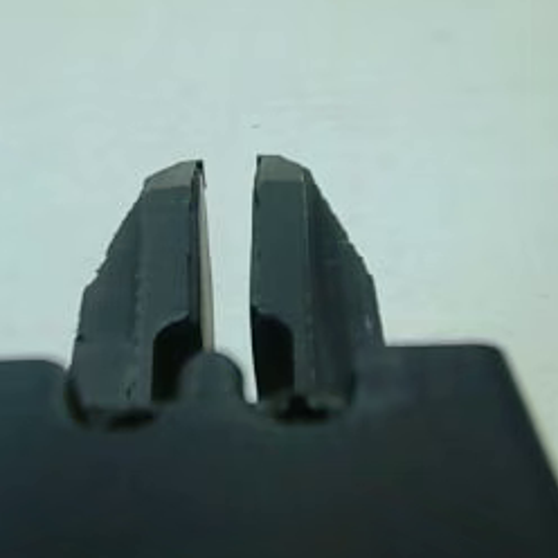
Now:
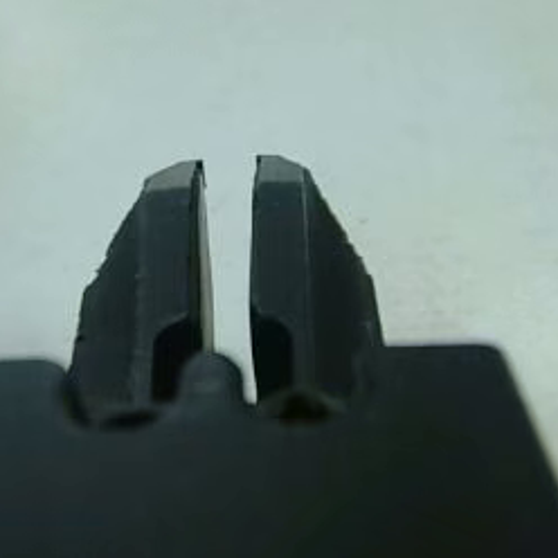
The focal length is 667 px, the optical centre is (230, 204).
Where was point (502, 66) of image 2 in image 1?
[342, 203]
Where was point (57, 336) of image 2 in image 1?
[29, 330]
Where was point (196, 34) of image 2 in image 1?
[143, 148]
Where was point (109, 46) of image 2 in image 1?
[73, 144]
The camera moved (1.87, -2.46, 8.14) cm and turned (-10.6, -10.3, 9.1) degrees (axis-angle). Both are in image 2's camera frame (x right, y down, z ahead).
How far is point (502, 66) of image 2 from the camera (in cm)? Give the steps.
Match in image 1: (342, 203)
Lens distortion: small
With the camera's turn undone = (342, 203) rotated by (10.6, 10.3, -9.1) degrees = (462, 46)
Shift in x = 462 - 502 = -40 px
Pixels from centre = 462 - 230 = 232 px
Depth = (focal length · move right - pixels from centre · move ahead) / shift = (667 · 1.87 - 232 · 8.14) / (-40) = (1247.29 - 1888.48) / (-40) = -641.19 / (-40) = 16.0 cm
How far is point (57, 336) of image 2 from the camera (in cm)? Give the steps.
Match in image 1: (29, 330)
Lens distortion: small
With the camera's turn undone = (29, 330) rotated by (10.6, 10.3, -9.1) degrees = (168, 222)
Shift in y = 222 - 336 = -114 px
Pixels from centre = 222 - 204 = 18 px
Depth = (focal length · move down - pixels from centre · move ahead) / shift = (667 · (-2.46) - 18 · 8.14) / (-114) = (-1640.82 - 146.52) / (-114) = -1787.34 / (-114) = 15.7 cm
